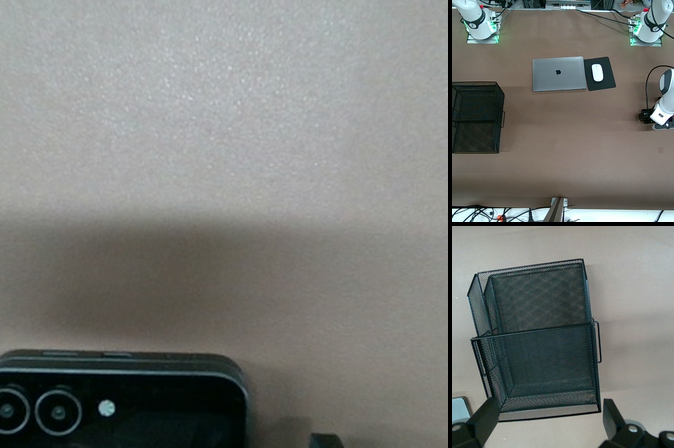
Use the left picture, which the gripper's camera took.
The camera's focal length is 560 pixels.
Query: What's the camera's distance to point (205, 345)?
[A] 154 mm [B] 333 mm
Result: A
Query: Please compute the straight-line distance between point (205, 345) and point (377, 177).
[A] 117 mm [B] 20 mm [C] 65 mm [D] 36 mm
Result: C
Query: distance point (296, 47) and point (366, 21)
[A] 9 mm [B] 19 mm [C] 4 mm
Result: B
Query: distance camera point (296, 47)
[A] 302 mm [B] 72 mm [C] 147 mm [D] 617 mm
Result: C
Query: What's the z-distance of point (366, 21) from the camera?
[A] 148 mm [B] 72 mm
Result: A
